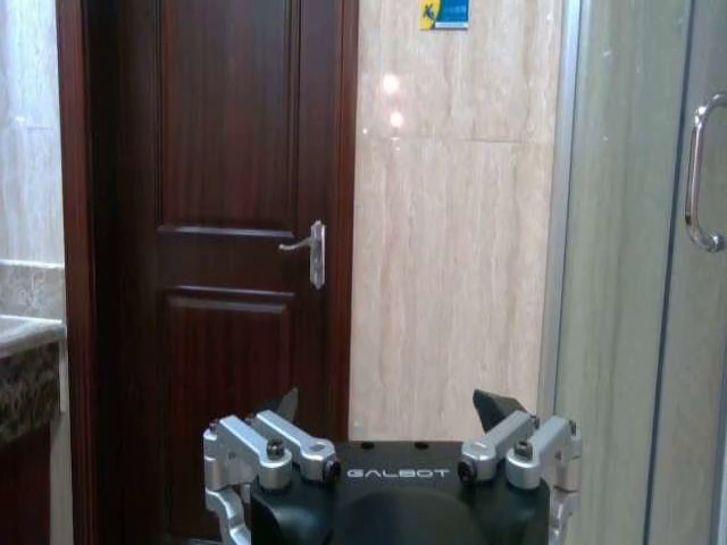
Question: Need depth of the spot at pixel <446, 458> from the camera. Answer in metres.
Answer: 0.124 metres

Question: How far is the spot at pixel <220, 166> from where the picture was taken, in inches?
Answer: 43.0 inches

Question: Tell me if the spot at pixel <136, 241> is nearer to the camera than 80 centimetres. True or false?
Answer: false

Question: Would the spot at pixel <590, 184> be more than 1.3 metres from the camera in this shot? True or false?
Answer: false

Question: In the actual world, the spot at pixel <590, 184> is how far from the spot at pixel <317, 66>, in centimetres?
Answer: 73.7 centimetres

